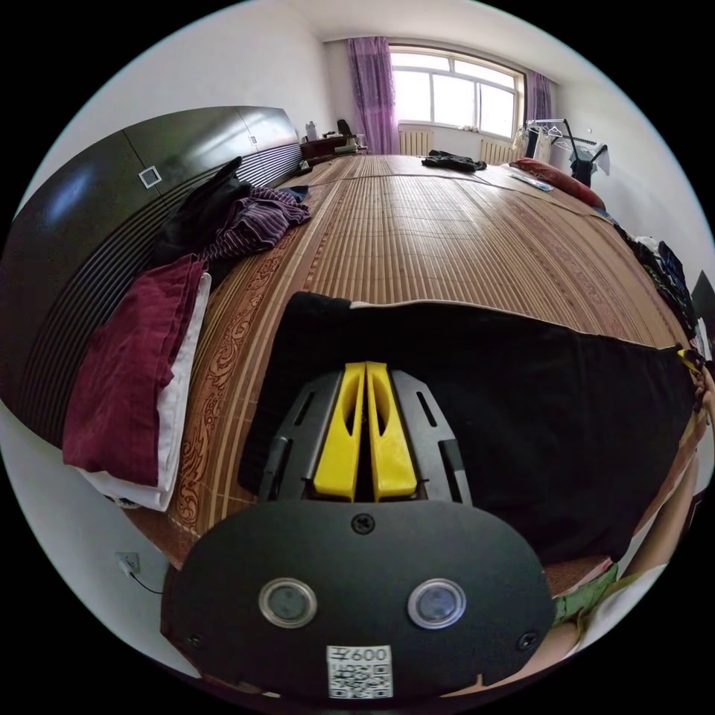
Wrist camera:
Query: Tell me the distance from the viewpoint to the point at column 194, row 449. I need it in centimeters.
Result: 28.6
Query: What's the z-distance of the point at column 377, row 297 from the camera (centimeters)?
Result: 43.5
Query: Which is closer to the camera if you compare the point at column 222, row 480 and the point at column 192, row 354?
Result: point at column 222, row 480
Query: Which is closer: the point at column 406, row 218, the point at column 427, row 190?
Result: point at column 406, row 218
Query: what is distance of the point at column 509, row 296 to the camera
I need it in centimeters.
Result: 41.6
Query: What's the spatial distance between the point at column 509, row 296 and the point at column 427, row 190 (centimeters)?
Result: 83.5
